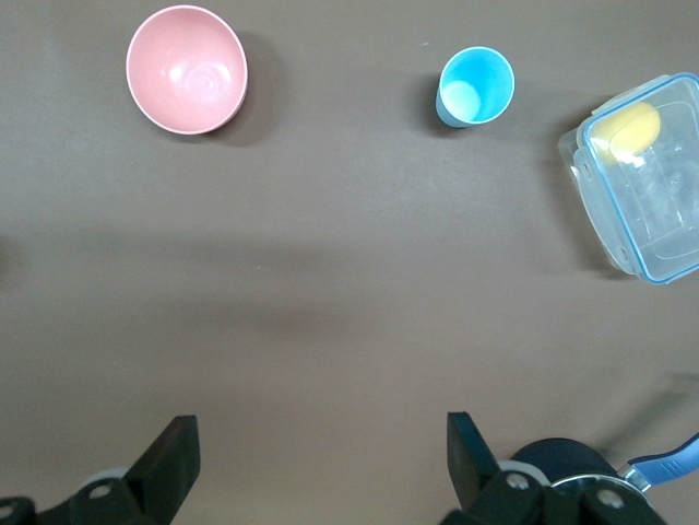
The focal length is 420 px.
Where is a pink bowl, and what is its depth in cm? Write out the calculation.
Position in the image: (186, 57)
Edges: (127, 70), (247, 70)
Apparent size = 247 − 127 = 120 px
True size ≈ 13.3 cm
Depth = focal length × true size / apparent size = 420 × 13.3 / 120 = 46.5 cm
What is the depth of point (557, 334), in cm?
55.0
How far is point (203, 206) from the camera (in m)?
0.54
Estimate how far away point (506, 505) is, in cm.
9.4
